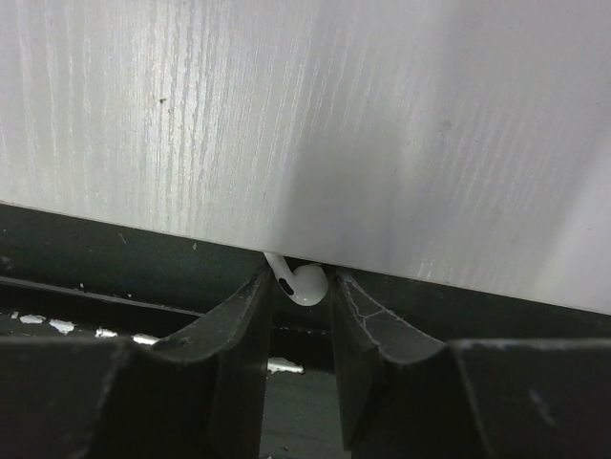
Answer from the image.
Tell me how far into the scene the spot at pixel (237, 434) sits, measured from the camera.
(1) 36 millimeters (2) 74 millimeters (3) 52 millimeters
(2)
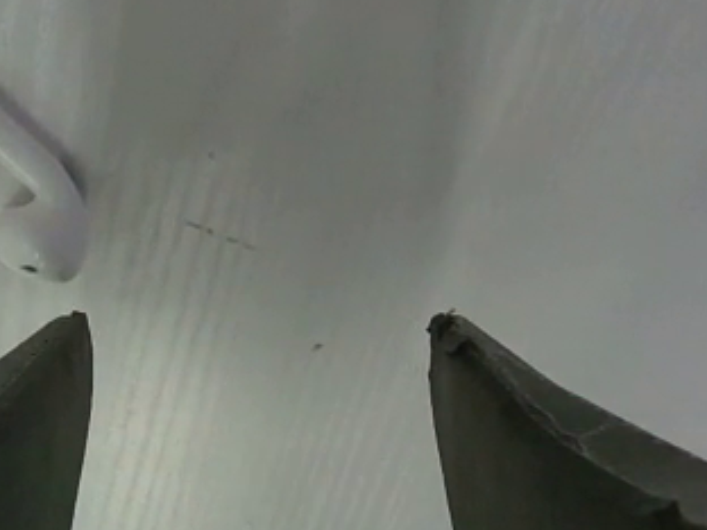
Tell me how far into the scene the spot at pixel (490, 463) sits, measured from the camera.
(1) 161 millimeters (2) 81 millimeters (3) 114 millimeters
(3)
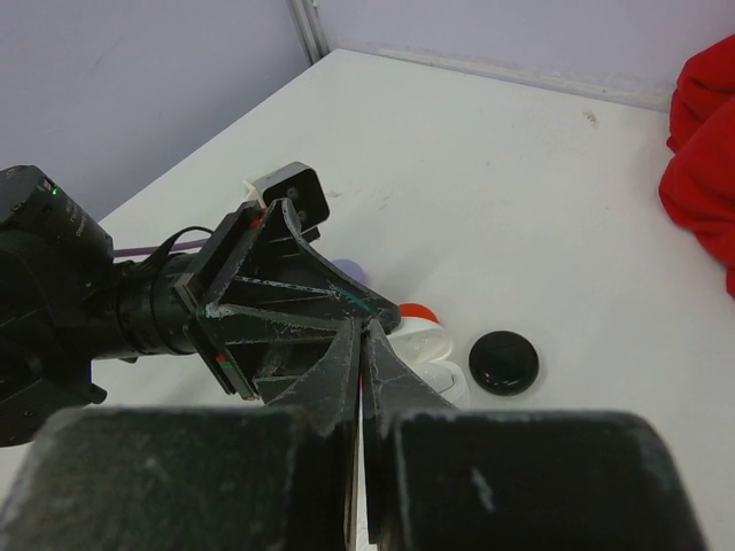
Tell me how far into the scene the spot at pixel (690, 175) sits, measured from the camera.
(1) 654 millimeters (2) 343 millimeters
(2)
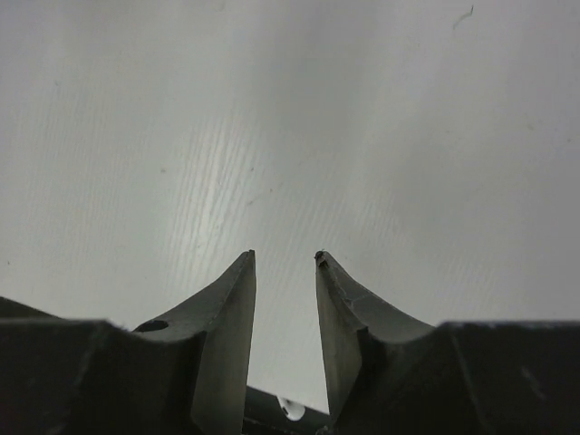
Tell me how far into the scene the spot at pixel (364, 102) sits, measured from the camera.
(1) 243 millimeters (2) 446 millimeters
(1)
